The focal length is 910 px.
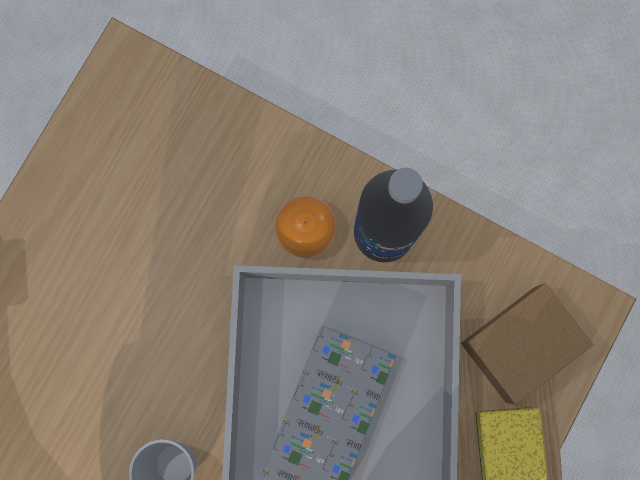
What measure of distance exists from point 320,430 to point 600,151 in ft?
3.440

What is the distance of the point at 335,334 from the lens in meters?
1.069

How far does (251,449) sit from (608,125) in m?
1.120

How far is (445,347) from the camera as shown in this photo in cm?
109.6

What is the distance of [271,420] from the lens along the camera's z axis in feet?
3.585

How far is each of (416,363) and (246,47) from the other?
0.983 meters

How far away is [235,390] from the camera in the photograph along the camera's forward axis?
1051 millimetres

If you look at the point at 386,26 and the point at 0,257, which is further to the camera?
the point at 386,26

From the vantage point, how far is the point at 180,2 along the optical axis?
74.38 inches

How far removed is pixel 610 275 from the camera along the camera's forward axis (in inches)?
71.19

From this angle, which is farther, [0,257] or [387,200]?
[0,257]

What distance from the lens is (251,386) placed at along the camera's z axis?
109.8cm

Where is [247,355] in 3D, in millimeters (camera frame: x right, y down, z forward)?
(-88, 139, 1103)

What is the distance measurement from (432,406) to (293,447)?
17.5cm

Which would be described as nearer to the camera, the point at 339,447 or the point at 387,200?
the point at 387,200

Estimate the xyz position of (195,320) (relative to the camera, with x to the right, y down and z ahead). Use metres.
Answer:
(-0.152, 0.098, 1.112)

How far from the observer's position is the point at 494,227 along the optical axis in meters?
1.126

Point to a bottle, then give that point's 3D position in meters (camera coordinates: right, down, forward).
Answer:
(392, 214), at (0.071, -0.025, 0.894)
